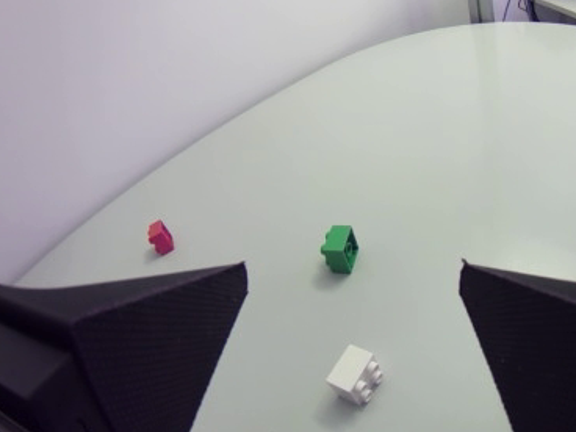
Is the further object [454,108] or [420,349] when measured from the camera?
[454,108]

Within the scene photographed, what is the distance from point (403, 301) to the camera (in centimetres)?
27.4

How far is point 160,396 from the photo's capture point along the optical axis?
68 millimetres

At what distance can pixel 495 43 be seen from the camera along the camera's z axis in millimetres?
619

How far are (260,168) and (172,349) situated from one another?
17.91 inches

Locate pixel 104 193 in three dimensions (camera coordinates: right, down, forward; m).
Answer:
(-0.367, -0.035, 0.637)

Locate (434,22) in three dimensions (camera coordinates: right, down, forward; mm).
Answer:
(467, -639, 979)

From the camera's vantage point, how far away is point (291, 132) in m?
0.57

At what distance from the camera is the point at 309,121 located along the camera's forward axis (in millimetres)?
588

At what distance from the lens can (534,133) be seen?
1.175ft

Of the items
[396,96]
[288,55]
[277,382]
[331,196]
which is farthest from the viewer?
[288,55]

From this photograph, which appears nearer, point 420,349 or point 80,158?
point 420,349

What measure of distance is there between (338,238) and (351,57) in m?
0.64

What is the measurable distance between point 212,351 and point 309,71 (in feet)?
2.67

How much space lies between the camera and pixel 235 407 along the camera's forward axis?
25.3 centimetres

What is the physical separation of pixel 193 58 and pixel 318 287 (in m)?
0.54

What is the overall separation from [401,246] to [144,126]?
541 millimetres

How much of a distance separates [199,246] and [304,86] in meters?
0.46

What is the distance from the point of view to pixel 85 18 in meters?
0.49

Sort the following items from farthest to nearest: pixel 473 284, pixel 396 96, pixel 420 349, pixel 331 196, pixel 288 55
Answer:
pixel 288 55 > pixel 396 96 > pixel 331 196 > pixel 420 349 > pixel 473 284

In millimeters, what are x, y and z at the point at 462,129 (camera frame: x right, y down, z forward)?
(228, -113, 418)

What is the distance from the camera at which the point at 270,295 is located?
331 millimetres

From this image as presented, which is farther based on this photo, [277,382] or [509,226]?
[509,226]
